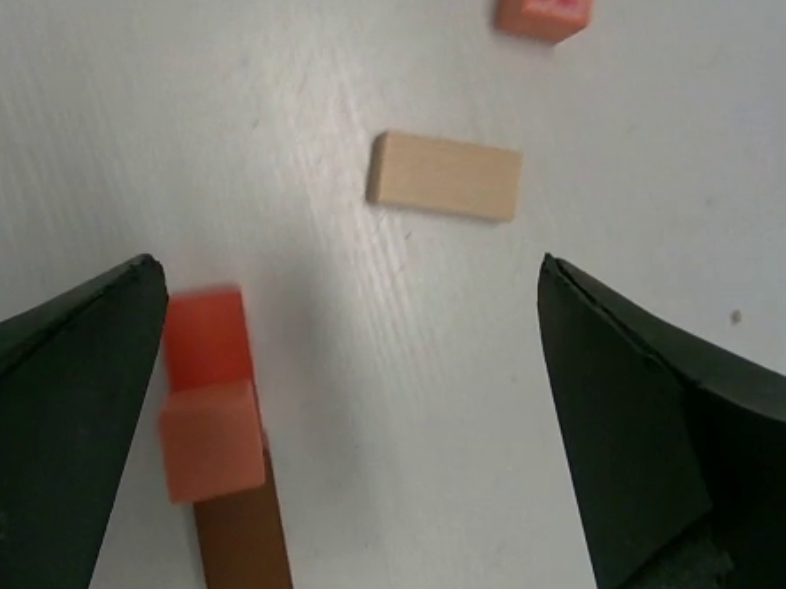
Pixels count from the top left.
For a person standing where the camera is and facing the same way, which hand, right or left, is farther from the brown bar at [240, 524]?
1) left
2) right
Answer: 2
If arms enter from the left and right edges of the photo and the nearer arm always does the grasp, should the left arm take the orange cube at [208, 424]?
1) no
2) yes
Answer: 2
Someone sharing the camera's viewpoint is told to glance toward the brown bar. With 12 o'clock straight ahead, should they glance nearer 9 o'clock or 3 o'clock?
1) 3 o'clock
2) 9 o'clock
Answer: 2
